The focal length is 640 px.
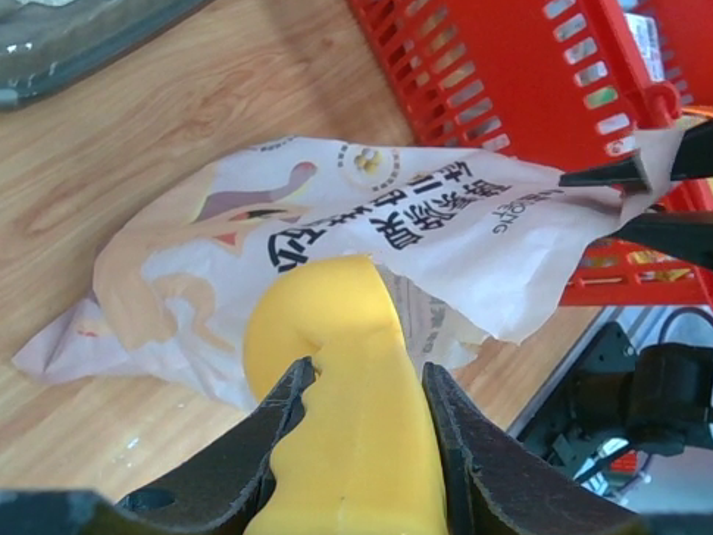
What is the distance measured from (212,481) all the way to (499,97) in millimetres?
435

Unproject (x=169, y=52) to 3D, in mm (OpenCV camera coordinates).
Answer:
(-136, -157, 474)

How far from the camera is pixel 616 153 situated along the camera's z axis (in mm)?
406

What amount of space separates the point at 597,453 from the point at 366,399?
1.916 ft

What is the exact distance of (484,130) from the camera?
0.499m

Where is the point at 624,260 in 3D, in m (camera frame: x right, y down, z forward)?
(0.187, -0.005, 0.439)

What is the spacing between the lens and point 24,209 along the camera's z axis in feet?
1.327

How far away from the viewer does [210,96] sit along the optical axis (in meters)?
0.484

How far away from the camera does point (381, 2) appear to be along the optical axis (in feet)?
1.717

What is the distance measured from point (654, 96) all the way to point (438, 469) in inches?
13.31

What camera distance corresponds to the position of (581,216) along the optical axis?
0.284 m

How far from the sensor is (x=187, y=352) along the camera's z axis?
315 mm

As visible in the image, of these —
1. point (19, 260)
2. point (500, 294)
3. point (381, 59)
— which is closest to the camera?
point (500, 294)

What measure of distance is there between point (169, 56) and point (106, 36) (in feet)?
0.330

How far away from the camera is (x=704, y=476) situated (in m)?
0.704

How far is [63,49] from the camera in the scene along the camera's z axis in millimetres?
359

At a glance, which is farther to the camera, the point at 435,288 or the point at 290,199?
the point at 290,199

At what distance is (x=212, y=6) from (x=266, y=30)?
4.5 centimetres

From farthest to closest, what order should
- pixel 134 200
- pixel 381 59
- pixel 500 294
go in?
pixel 381 59, pixel 134 200, pixel 500 294

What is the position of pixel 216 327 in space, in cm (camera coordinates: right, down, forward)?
(-6.3, 2.7, 28.8)

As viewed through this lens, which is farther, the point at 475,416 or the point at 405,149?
the point at 405,149

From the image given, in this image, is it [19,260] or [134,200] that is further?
[134,200]

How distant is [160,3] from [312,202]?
0.505ft
